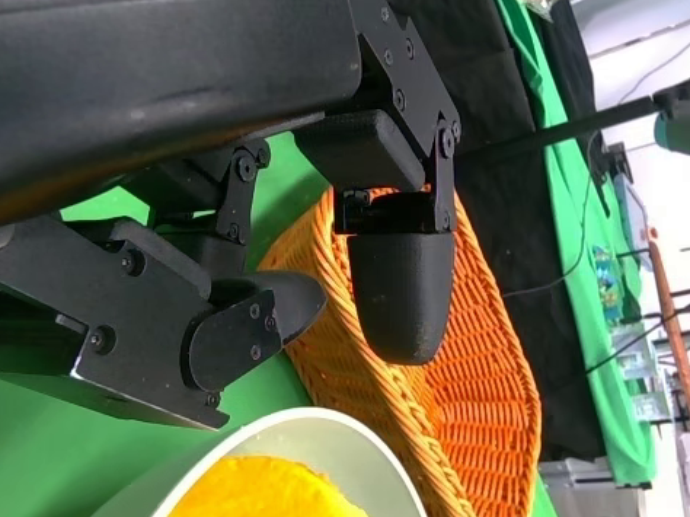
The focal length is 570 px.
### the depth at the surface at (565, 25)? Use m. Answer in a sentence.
From the lens, the surface at (565, 25) is about 1.084 meters away.

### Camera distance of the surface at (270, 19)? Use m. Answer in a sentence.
The surface at (270, 19) appears at a camera distance of 0.077 meters.

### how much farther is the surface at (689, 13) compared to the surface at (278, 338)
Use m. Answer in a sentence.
Relative to the camera, the surface at (689, 13) is deeper than the surface at (278, 338) by 1.332 meters.

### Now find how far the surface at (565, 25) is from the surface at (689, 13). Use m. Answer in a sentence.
A straight line from the surface at (689, 13) to the surface at (565, 25) would be 0.648 meters long.

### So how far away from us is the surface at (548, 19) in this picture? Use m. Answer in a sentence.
The surface at (548, 19) sits 0.876 meters from the camera.

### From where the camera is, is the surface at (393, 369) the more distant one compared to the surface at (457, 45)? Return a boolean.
false

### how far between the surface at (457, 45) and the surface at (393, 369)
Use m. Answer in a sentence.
From the surface at (457, 45) to the surface at (393, 369) it is 0.595 meters.

